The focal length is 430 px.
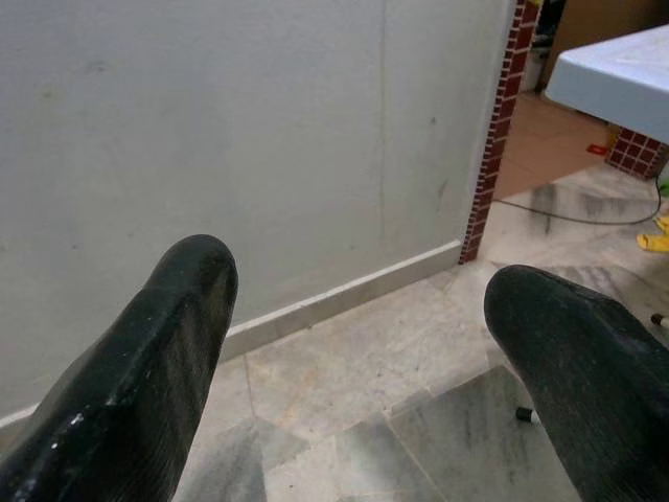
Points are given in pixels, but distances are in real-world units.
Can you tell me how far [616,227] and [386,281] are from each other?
2.725 feet

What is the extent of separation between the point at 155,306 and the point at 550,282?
0.07 m

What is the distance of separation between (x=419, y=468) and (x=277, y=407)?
32.5 centimetres

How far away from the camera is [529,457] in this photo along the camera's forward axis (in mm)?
847

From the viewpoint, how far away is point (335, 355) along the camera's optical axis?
1039 millimetres

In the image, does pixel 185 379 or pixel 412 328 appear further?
pixel 412 328

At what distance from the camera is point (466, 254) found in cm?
124.6

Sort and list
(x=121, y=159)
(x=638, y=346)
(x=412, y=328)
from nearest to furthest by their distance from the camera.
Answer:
(x=638, y=346), (x=121, y=159), (x=412, y=328)

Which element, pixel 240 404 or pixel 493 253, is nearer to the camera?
pixel 240 404

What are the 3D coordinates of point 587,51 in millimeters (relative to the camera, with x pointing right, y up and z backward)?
(275, 214, -451)

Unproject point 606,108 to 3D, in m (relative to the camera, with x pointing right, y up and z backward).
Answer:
(0.267, 0.139, -0.408)

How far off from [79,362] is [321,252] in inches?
36.68

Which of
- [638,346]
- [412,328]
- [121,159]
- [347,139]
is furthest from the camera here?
[412,328]

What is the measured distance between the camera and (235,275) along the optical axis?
0.335 feet

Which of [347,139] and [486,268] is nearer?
[347,139]

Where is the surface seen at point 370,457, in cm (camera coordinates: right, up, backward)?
(7.7, -42.0, -85.8)

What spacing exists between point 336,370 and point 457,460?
1.055ft

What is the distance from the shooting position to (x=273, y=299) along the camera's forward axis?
100.6 cm

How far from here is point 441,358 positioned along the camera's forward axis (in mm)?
1021

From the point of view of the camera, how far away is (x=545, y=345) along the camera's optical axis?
0.08m

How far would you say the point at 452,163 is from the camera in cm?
103.1

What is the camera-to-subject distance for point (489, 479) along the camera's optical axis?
2.698ft

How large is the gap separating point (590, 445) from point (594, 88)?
1.465 feet
